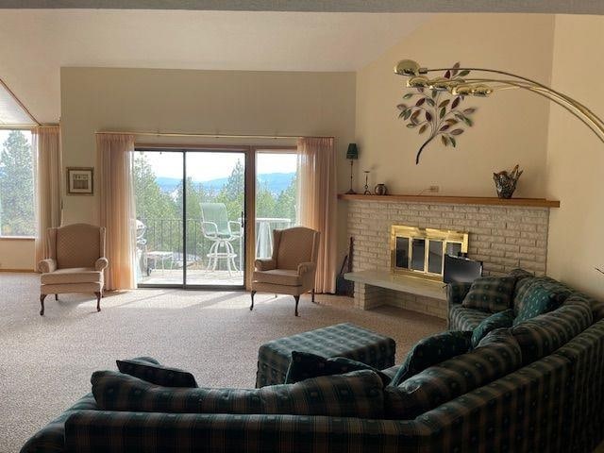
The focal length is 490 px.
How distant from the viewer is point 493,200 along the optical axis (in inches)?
196

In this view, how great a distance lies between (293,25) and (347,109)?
4.72ft

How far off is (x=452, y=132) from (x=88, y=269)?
4621 millimetres

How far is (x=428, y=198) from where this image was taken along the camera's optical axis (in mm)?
5602

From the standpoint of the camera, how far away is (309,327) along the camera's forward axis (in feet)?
17.2

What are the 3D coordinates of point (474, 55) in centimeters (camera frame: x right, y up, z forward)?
(188, 187, 533)

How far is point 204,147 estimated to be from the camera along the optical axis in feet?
22.1

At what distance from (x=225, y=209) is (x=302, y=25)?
268 cm

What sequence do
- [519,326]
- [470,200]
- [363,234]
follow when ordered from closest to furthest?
[519,326]
[470,200]
[363,234]

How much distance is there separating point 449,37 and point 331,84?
169 cm

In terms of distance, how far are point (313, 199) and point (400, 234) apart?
131 cm

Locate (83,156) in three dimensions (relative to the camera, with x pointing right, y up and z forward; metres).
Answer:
(-2.97, 0.96, 6.64)

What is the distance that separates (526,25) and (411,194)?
214cm

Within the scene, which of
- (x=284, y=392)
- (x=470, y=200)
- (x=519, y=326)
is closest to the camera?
(x=284, y=392)

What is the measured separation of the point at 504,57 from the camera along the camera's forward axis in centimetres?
507

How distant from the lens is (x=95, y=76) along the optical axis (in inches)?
259

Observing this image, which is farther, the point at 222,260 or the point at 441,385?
the point at 222,260

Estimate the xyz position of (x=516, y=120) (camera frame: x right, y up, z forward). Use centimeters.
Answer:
(220, 109, 499)

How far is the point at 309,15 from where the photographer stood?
5492mm

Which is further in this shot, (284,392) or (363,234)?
(363,234)

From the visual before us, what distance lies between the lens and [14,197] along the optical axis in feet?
26.6

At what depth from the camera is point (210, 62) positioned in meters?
6.47

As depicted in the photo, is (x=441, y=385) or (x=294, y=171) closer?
(x=441, y=385)
